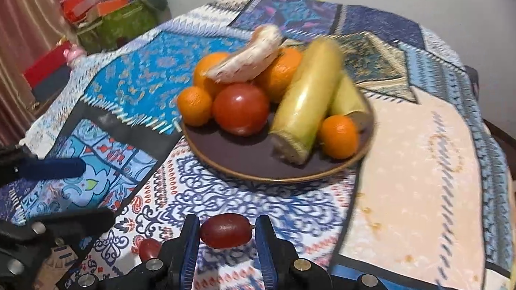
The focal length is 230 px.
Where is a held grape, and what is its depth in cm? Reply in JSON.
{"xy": [226, 230], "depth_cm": 10.8}
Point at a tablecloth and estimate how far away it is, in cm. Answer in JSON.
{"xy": [415, 160], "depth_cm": 16.0}
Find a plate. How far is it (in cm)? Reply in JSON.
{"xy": [254, 167], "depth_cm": 17.7}
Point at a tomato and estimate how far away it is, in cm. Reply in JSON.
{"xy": [241, 109], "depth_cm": 17.8}
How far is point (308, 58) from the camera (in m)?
0.16
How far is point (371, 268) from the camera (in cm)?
12.1
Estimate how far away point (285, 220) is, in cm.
15.4
